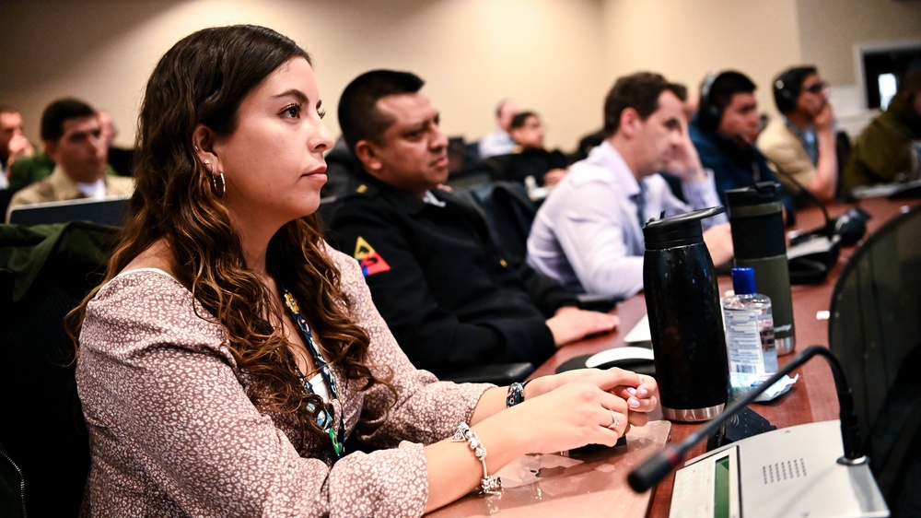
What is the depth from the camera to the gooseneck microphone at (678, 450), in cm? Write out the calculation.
Opposite edges: (626, 474), (861, 443)
True size parallel to the image plane ≈ 19.6 cm
Apparent size = √((861 - 626)² + (474 - 443)²) = 237 px
Focal length ≈ 790 px
Depth = focal length · true size / apparent size = 790 · 19.6 / 237 = 65.3 cm
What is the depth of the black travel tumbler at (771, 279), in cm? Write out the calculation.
Opposite edges: (759, 182), (779, 356)
True size parallel to the image plane ≈ 29.8 cm
Apparent size = √((779 - 759)² + (356 - 182)²) = 175 px
Depth = focal length · true size / apparent size = 790 · 29.8 / 175 = 134.5 cm
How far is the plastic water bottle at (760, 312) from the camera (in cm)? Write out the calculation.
Opposite edges: (742, 267), (754, 373)
True size parallel to the image plane ≈ 15.6 cm
Apparent size = √((754 - 742)² + (373 - 267)²) = 107 px
Depth = focal length · true size / apparent size = 790 · 15.6 / 107 = 115.2 cm
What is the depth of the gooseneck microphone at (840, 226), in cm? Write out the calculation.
Opposite edges: (764, 156), (870, 215)
True size parallel to the image plane ≈ 37.7 cm
Apparent size = √((870 - 764)² + (215 - 156)²) = 121 px
Depth = focal length · true size / apparent size = 790 · 37.7 / 121 = 246.1 cm
